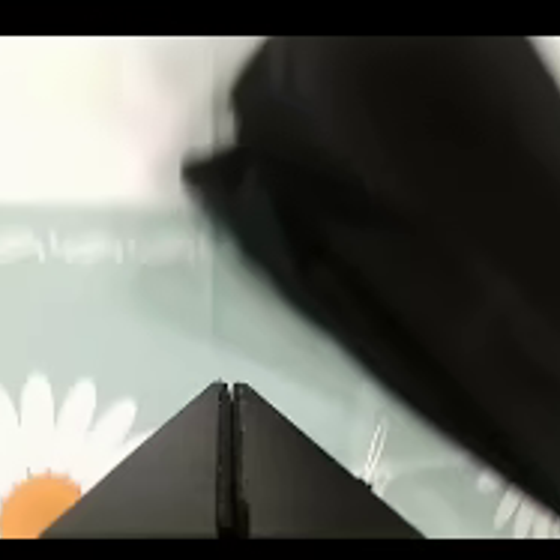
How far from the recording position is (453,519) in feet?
1.37

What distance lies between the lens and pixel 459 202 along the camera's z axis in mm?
411

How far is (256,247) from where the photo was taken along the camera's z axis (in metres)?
0.35

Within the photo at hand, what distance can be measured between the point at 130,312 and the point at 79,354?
29 millimetres

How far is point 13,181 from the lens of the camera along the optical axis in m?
0.29

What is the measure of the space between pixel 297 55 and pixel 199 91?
2.24 inches

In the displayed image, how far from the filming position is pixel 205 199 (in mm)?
336

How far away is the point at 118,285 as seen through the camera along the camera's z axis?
0.32 metres

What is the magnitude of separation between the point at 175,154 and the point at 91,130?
4.0cm

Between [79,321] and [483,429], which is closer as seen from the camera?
[79,321]

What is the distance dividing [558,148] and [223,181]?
0.23 meters

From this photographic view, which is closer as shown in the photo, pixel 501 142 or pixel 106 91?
pixel 106 91

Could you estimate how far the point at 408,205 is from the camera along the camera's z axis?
0.39m

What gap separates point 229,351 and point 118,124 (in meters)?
0.12

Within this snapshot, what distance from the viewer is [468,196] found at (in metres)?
0.41

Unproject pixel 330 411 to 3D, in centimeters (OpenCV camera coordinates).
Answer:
(2.6, 6.9, 37.4)

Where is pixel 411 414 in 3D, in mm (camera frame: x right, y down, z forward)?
(73, 75, 402)

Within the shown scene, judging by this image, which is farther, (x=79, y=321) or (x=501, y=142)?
(x=501, y=142)

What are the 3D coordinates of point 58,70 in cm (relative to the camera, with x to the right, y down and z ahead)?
(-9.3, -8.8, 30.0)

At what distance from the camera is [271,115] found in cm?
35.0

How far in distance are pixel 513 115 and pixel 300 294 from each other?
0.18 metres
